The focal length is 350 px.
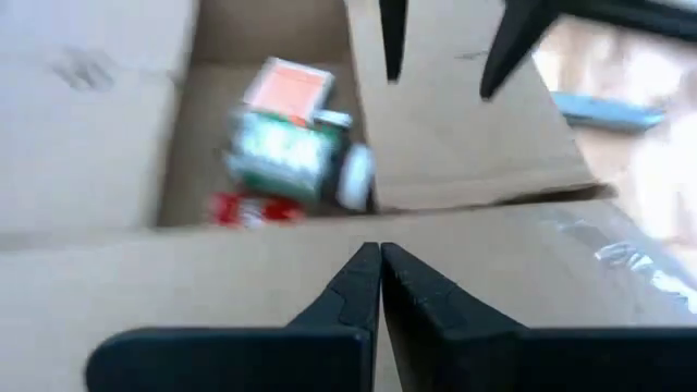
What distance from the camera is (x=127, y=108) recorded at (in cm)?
22.1

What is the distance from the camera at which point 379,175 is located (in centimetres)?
21.9

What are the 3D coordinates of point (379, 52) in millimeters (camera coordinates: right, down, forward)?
(22, -115, 276)

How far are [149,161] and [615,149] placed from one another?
0.422 meters

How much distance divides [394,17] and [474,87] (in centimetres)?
13.0

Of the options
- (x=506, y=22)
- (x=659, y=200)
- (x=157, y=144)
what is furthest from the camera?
(x=659, y=200)

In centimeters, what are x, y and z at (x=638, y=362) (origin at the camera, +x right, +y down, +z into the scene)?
(2.9, 1.7, 3.6)

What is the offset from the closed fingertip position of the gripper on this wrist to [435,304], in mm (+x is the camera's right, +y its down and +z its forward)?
(6, 1, -43)

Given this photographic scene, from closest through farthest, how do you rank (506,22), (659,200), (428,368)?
(428,368) → (506,22) → (659,200)

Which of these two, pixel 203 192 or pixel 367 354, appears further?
pixel 203 192

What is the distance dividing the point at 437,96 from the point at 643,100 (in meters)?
0.315

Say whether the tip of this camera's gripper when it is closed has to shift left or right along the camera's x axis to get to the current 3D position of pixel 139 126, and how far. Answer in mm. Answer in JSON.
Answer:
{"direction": "left", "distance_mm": 139}

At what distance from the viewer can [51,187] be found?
0.190 meters

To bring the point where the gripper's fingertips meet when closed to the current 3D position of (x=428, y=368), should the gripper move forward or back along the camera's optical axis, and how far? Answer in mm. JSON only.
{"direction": "back", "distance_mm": 45}

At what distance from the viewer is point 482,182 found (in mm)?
216

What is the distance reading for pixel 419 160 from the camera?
0.225 metres

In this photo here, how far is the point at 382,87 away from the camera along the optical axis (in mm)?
257

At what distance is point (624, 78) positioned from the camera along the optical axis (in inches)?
16.65

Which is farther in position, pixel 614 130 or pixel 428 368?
pixel 614 130

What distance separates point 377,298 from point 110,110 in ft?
0.749

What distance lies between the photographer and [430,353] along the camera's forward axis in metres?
0.063

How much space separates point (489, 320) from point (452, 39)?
11.01 inches

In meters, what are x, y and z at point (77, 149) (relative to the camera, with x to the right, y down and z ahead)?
(-0.159, -0.029, 0.202)

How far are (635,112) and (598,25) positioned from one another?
194mm

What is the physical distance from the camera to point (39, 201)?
0.187m

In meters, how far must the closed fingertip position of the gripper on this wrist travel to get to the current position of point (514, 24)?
0.119

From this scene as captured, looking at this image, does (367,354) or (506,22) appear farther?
(506,22)
